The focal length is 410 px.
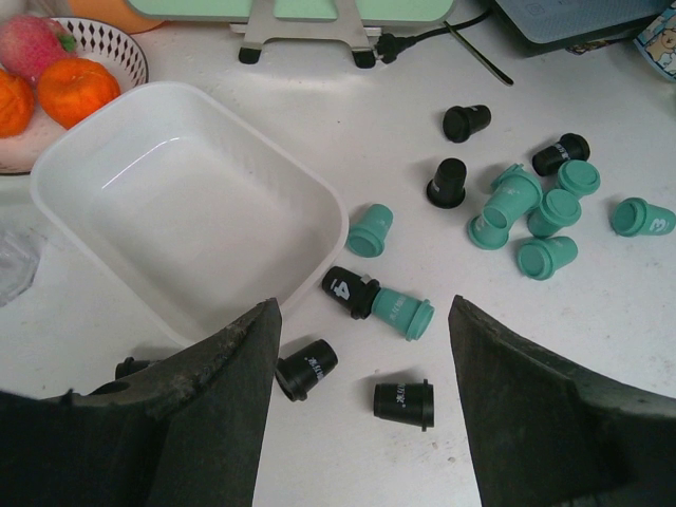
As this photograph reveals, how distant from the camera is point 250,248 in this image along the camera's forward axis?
37.1 centimetres

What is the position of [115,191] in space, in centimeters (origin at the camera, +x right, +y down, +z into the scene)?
(-21.2, -6.0, 39.1)

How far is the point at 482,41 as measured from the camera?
49.4 cm

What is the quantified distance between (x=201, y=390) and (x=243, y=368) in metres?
0.025

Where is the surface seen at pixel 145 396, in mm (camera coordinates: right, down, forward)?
(-34, 25, 72)

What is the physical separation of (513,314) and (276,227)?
0.728ft

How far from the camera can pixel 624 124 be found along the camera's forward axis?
1.458ft

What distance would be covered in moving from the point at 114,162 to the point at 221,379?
1.216 feet

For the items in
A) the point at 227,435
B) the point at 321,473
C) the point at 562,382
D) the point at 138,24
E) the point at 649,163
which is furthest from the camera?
the point at 138,24

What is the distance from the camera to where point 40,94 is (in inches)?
14.67

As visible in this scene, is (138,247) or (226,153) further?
(226,153)

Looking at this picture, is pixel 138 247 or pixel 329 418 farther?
pixel 138 247

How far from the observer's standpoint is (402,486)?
0.295 metres

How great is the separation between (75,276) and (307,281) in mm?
216

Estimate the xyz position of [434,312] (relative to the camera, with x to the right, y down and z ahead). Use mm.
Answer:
(81, 48, 351)

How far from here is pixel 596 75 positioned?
0.475m

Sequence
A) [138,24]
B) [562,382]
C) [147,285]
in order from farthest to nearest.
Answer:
1. [138,24]
2. [147,285]
3. [562,382]

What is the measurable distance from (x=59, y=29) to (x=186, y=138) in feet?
0.581

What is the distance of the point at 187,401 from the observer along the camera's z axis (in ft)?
0.239

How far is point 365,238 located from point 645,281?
256mm

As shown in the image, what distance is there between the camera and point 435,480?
11.70 inches

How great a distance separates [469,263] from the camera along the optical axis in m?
0.370

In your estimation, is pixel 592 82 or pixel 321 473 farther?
pixel 592 82
